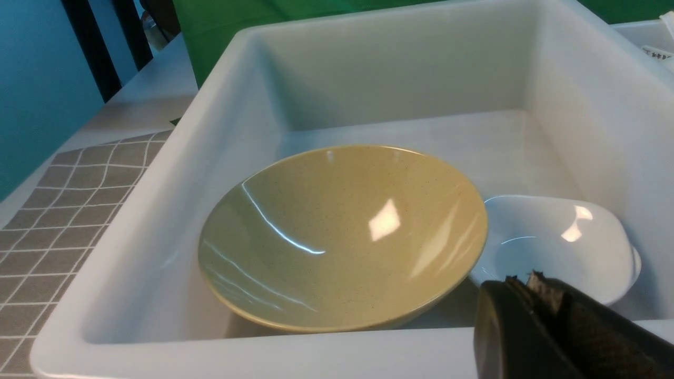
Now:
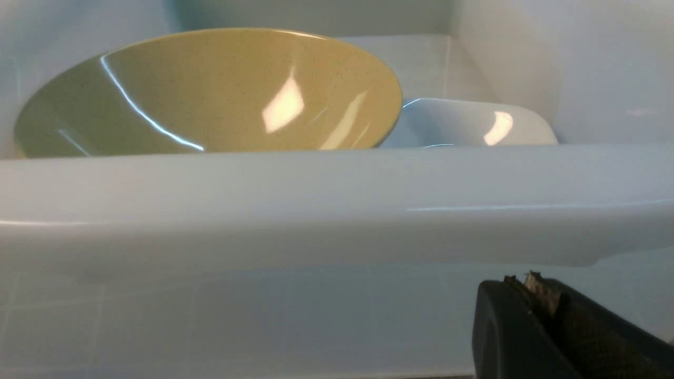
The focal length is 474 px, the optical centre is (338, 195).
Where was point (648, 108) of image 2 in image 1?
out of view
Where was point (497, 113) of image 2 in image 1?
[576, 208]
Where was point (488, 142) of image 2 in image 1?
[568, 239]
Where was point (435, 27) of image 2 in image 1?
[511, 104]
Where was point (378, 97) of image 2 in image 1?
[467, 213]
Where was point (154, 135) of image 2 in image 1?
[285, 243]
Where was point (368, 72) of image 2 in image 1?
[457, 187]
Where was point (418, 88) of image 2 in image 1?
[499, 172]
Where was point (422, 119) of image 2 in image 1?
[505, 214]
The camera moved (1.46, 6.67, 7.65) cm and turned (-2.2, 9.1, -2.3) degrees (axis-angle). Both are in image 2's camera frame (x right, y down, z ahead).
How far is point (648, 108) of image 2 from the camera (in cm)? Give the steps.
Match in image 1: out of view, so can't triangulate
Estimated depth: about 26.0 cm
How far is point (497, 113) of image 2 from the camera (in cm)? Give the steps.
Match in image 1: (576, 208)
Lens distortion: small
With the camera's turn undone = (576, 208) rotated by (2.2, -9.1, 2.3) degrees = (488, 197)
Parallax in y = 197 - 113 = 84 px
Pixels from centre = 197 - 195 = 2 px
Depth = (focal length * move down - pixels from centre * move ahead) / parallax = (474 * 6.67 - 2 * 7.65) / 84 = (3161.58 - 15.3) / 84 = 3146.28 / 84 = 37.5 cm
